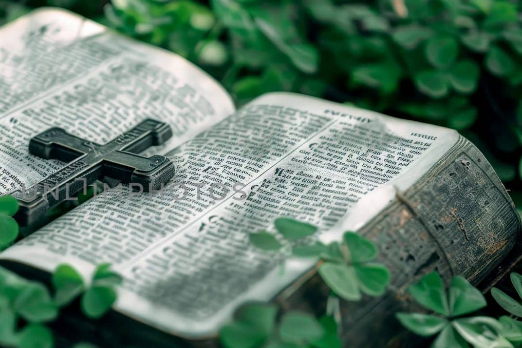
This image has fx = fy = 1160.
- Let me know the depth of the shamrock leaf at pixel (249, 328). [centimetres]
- ~29.9 centimetres
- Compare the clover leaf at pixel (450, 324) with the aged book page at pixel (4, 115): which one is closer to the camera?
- The clover leaf
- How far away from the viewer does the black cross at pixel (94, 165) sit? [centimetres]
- ~38.1 centimetres
